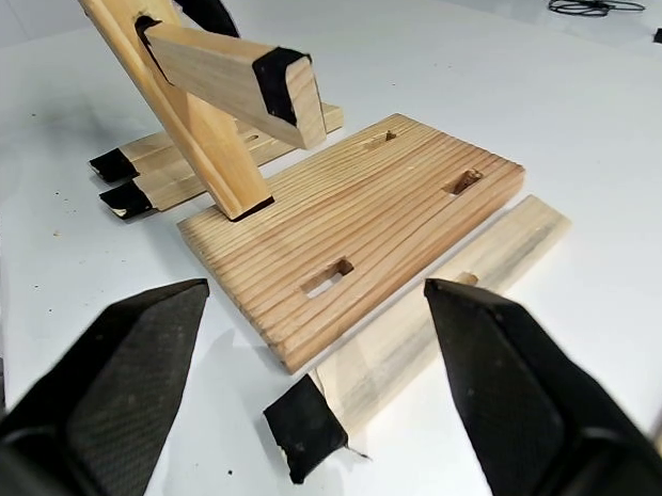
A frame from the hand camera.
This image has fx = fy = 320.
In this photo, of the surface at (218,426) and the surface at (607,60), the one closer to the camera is the surface at (218,426).
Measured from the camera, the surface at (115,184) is 0.290 m away.
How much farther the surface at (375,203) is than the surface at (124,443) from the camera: 0.163 m.
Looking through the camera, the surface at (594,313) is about 0.181 m away.
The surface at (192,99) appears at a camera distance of 0.185 m.
